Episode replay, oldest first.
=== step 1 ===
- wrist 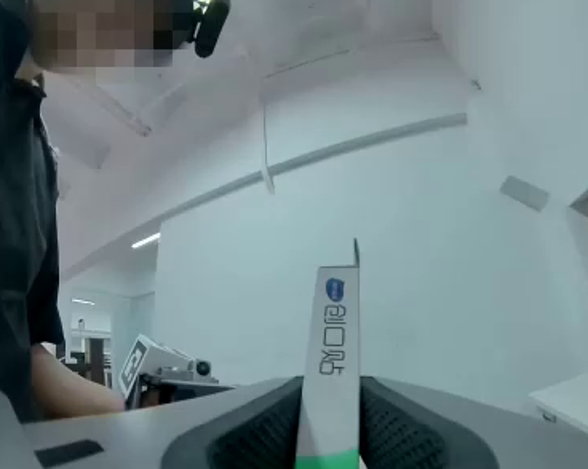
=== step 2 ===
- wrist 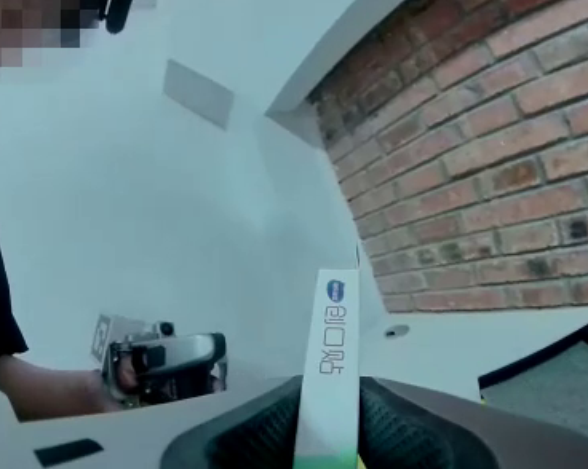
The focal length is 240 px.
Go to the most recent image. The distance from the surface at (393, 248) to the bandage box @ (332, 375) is 56.2 centimetres.
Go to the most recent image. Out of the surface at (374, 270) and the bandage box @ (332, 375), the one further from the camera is the surface at (374, 270).
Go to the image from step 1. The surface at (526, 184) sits 78.6 centimetres from the camera.
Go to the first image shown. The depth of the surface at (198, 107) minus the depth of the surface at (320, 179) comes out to 94.8 centimetres.
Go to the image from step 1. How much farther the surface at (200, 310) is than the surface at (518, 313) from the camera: 75.3 centimetres.
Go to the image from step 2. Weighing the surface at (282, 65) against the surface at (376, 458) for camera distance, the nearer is the surface at (376, 458).
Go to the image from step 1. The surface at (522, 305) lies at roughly 73.1 centimetres from the camera.
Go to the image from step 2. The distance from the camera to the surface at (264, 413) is 6.6 centimetres.
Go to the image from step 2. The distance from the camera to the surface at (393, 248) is 59.2 centimetres.
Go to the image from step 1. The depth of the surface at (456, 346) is 80.6 centimetres.
